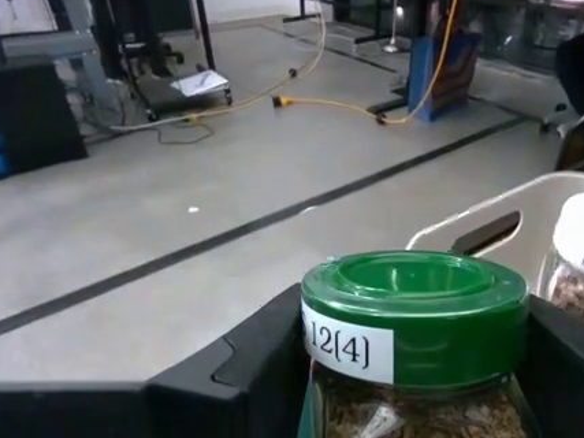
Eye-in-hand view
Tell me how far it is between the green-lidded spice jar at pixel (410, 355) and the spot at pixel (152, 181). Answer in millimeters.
2283 mm or so.
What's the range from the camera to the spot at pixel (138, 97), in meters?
Close to 2.874 m.
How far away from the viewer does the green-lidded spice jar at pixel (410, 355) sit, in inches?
About 2.8 in.
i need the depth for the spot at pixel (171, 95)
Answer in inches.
The camera is 114.6 in from the spot at pixel (171, 95).
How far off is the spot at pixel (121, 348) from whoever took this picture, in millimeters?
About 1373 mm from the camera.
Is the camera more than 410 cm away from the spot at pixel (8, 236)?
no
